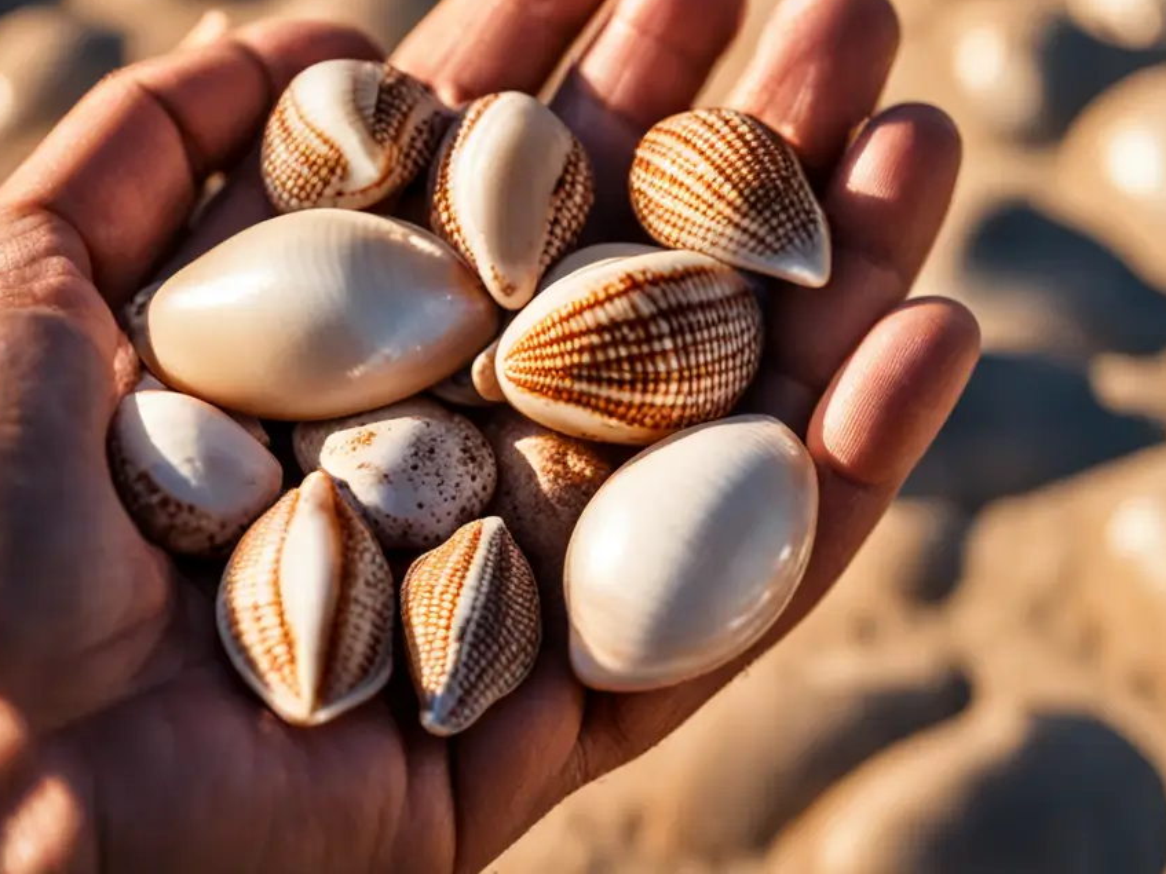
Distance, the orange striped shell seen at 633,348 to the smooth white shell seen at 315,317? Roughly 1.9 in.
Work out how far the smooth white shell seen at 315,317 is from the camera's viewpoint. Roughly 15.4 in.
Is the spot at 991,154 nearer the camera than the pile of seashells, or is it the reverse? The pile of seashells.
